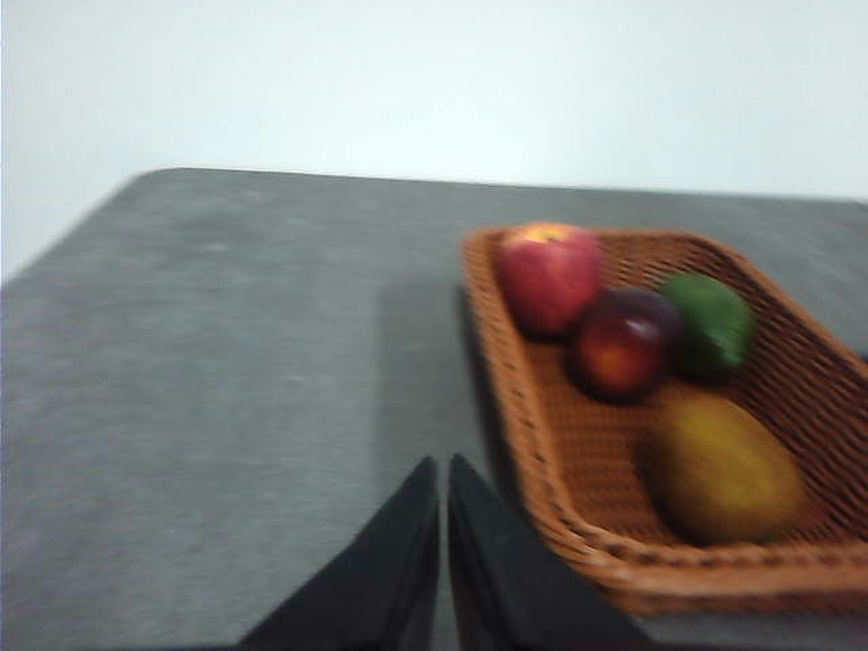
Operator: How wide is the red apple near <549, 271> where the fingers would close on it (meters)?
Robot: 0.064 meters
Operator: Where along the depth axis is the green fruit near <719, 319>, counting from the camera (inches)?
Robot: 14.1 inches
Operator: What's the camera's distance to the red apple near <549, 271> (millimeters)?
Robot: 376 millimeters
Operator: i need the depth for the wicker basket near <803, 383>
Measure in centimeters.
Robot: 33.7 centimeters
